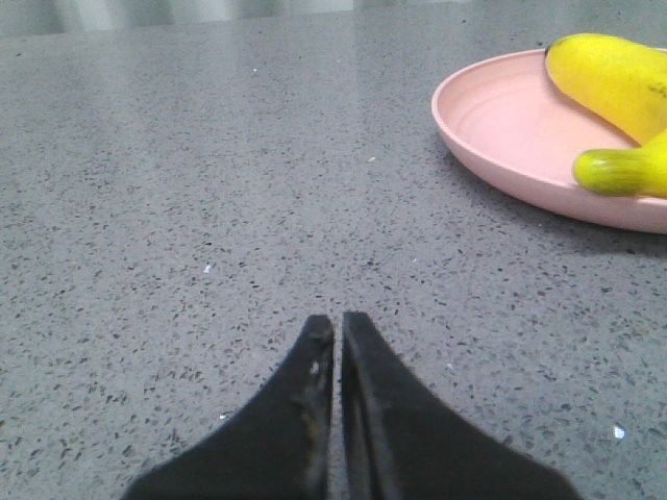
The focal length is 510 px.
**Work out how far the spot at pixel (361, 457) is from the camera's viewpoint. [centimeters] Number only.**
7.6

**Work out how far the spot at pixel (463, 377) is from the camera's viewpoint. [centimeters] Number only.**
16.5

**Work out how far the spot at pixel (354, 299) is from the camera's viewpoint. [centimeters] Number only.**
19.8

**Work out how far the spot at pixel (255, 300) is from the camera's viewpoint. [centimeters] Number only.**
20.1

